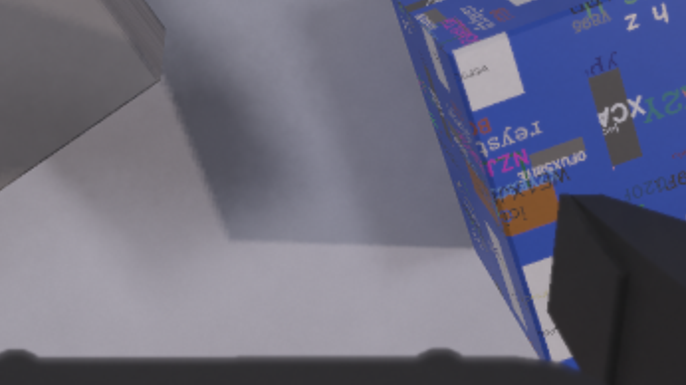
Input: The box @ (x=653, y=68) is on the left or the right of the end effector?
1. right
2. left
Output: 1
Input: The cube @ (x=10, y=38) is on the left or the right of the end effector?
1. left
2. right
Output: 1
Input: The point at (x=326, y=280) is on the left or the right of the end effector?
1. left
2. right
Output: 2
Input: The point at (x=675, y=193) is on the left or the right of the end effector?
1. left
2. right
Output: 2
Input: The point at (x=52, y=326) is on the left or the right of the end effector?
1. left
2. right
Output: 1
